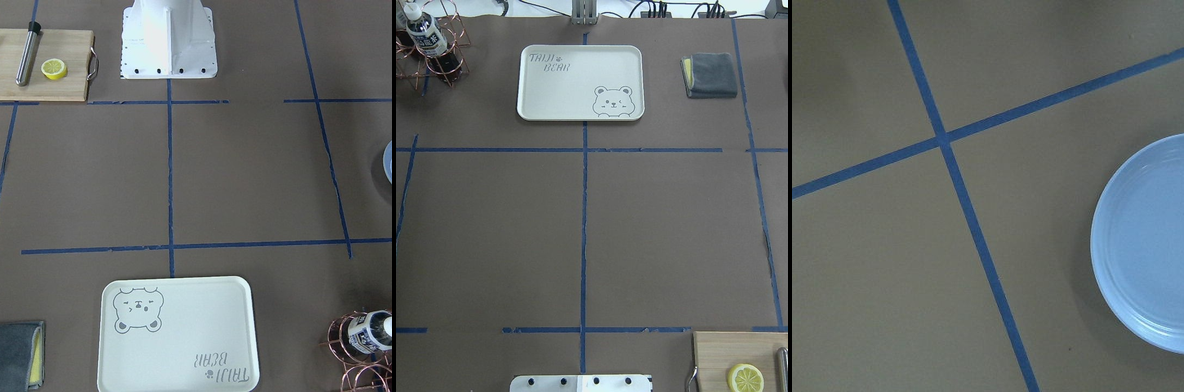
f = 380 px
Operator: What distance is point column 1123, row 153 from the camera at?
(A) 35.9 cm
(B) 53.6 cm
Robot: A
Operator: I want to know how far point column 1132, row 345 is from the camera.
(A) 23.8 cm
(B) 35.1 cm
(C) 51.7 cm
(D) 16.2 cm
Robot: B
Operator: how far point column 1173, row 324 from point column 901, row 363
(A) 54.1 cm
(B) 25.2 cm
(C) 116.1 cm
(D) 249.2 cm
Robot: B
